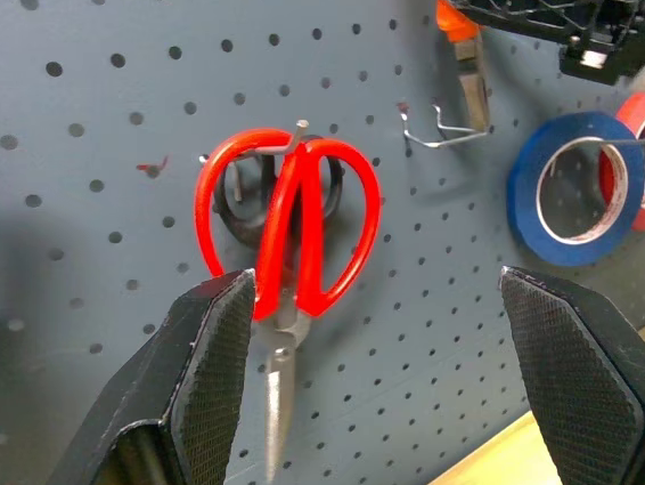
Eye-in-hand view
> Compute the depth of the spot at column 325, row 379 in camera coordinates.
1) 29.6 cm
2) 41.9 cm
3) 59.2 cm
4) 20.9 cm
1
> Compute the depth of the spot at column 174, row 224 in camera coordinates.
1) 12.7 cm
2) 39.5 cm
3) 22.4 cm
3
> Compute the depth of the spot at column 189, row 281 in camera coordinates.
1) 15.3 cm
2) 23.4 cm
2
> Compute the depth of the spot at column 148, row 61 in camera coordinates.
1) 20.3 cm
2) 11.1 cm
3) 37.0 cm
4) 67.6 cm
1
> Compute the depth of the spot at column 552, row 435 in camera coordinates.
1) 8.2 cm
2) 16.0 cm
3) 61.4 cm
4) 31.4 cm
1
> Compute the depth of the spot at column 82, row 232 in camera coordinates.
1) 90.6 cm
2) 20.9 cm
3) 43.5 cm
2
